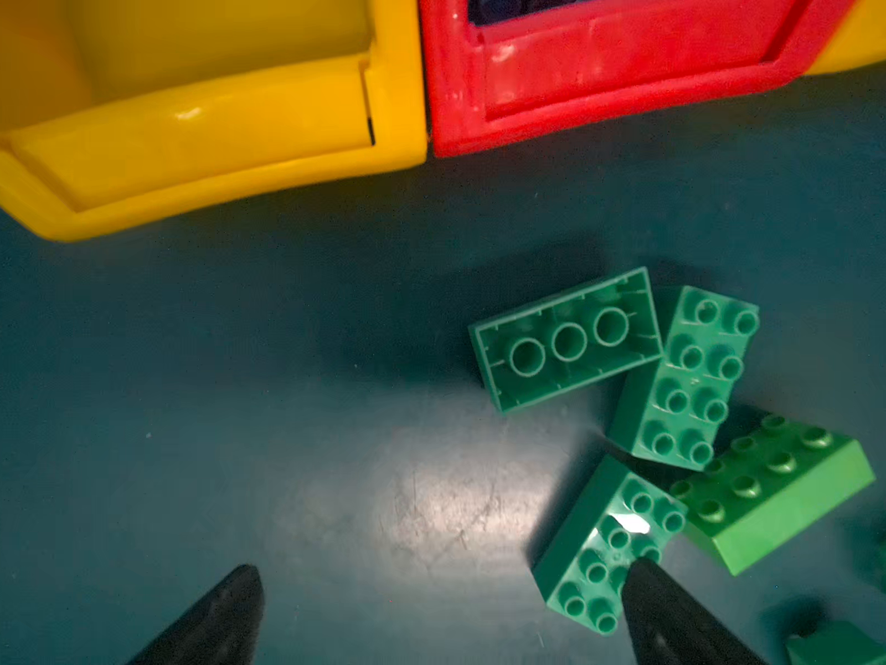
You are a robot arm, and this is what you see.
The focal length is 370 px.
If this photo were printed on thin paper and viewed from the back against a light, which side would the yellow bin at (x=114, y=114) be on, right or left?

right

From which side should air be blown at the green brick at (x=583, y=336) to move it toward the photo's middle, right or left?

right

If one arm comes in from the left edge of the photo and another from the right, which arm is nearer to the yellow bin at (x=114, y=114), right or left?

left

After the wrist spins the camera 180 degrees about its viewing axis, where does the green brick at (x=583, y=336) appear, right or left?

left

